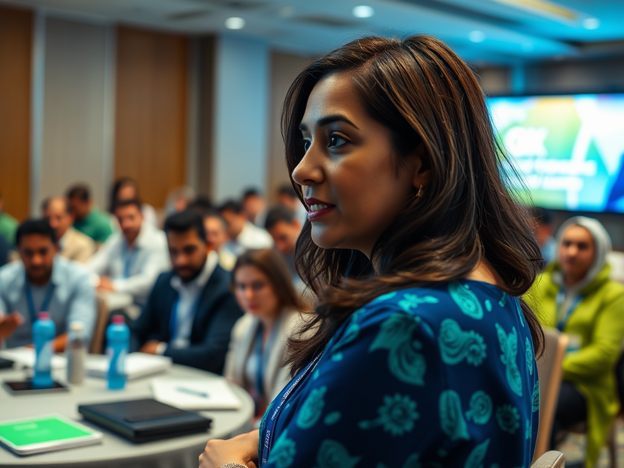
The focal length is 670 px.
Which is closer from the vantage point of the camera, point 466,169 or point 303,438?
point 303,438

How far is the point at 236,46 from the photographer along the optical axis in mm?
10172

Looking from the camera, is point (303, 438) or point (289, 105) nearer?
point (303, 438)

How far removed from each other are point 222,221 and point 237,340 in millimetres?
3178

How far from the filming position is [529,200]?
4.20 ft

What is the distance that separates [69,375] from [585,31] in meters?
9.62

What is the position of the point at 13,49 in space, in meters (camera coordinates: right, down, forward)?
(-3.84, -2.38, 8.59)

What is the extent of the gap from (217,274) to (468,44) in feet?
27.5

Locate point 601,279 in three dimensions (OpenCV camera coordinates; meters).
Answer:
(1.72, 0.27, 3.95)

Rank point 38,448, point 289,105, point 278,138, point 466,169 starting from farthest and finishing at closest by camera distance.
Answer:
point 278,138
point 38,448
point 289,105
point 466,169

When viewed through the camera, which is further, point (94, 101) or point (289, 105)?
point (94, 101)

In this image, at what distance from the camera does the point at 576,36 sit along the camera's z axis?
10.4 metres

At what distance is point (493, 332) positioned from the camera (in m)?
0.85

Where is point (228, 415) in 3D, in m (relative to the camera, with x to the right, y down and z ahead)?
(-0.27, 0.59, 2.18)

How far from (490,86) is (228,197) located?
18.7ft

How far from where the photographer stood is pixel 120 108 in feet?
31.5

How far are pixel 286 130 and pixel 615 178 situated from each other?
6761mm

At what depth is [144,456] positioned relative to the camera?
1762 mm

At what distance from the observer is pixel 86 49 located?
920 centimetres

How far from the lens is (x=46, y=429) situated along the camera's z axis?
187 cm

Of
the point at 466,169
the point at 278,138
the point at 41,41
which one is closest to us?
the point at 466,169

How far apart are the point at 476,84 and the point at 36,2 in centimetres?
862

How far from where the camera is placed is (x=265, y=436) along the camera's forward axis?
3.52 feet
